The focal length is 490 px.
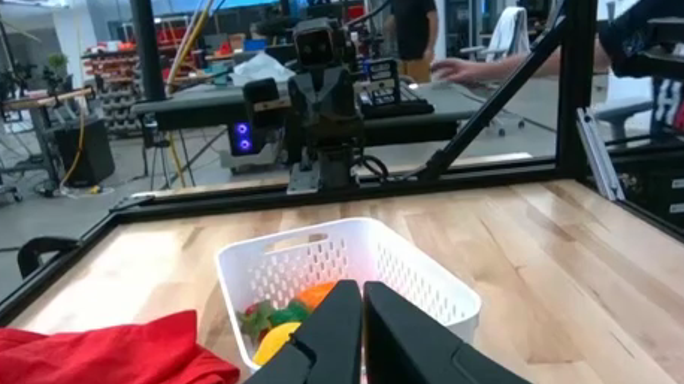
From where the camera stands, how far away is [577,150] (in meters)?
0.73

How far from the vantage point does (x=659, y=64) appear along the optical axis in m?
0.84

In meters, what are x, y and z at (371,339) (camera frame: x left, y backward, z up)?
(-0.005, -0.088, -0.027)

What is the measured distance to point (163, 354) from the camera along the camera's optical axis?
0.41 meters

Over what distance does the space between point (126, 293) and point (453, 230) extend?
1.362 feet

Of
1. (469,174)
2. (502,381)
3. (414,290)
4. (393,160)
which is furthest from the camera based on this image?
(393,160)

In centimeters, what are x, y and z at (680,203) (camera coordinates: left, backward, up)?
(-50.9, -75.1, -1.9)

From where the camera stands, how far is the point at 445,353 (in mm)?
70

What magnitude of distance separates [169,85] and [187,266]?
0.67 meters

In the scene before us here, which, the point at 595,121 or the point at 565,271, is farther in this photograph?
the point at 595,121

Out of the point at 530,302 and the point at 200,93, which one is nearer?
the point at 530,302

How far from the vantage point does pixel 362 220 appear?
485 millimetres

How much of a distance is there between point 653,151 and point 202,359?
718mm

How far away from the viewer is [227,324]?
0.47 meters

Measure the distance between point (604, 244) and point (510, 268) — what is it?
12.1cm

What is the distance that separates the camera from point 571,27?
669 mm

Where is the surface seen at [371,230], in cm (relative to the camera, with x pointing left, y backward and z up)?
(-2.8, -48.3, -3.9)

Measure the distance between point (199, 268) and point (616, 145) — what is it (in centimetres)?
68.6

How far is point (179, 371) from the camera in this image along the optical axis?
0.40 metres

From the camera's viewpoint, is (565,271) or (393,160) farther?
(393,160)

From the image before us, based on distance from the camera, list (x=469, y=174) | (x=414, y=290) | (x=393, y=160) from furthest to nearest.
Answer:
(x=393, y=160) → (x=469, y=174) → (x=414, y=290)

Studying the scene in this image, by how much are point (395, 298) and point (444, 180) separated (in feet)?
2.24

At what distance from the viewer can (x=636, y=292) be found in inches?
18.73
